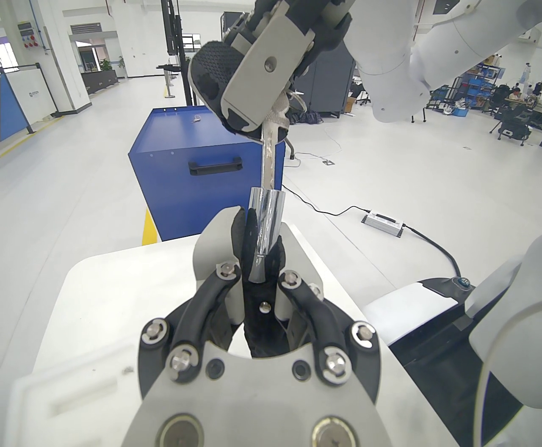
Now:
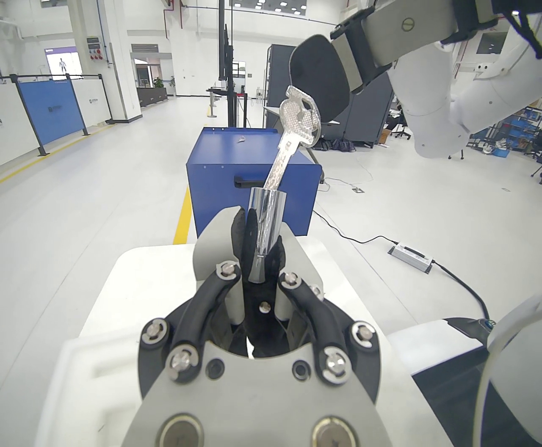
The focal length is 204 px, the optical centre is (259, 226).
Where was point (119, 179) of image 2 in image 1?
[73, 177]
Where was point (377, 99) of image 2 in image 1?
[340, 67]
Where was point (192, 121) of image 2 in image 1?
[148, 104]
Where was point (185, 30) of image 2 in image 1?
[129, 4]
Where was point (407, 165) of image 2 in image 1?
[373, 132]
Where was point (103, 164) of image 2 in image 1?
[54, 163]
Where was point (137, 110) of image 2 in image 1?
[85, 98]
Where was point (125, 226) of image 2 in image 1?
[86, 229]
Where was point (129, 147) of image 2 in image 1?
[81, 140]
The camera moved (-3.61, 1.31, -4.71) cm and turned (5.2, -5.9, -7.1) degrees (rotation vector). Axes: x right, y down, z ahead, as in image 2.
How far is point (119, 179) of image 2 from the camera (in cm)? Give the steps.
In image 1: (73, 177)
Lens distortion: too large to triangulate
Depth by eye ≈ 234.7 cm
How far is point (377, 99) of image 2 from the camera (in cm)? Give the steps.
In image 1: (340, 67)
Lens distortion: too large to triangulate
Depth by eye ≈ 383.2 cm
